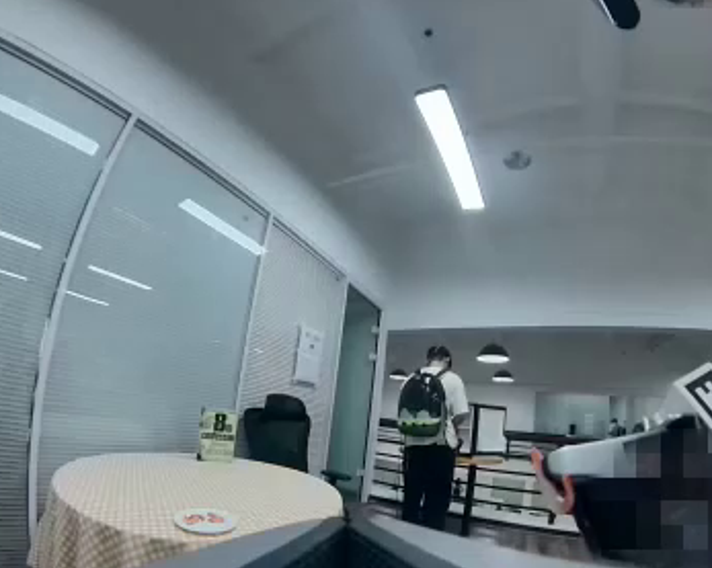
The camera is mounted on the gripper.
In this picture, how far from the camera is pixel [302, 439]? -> The camera is 1.84 metres from pixel [302, 439].
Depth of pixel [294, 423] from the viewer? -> Maybe 1.85 metres.
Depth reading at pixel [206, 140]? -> It's 1.79 metres away.
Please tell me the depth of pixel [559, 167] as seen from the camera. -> Close to 2.64 metres.
